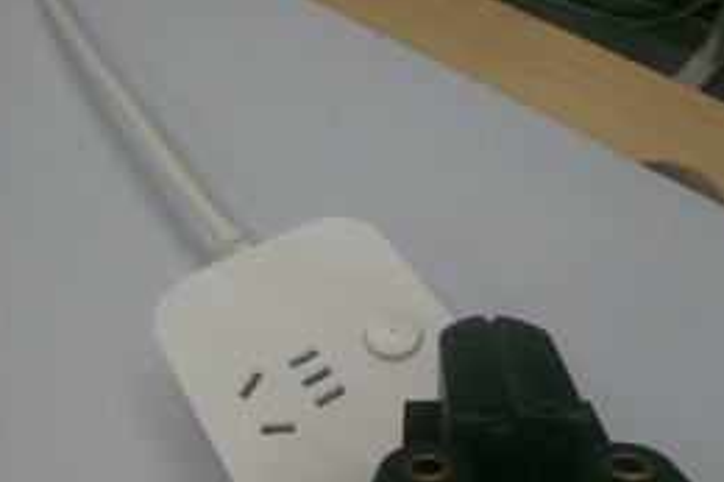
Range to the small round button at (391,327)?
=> 15.4 cm.
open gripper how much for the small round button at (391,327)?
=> Somewhere near 1.4 cm.
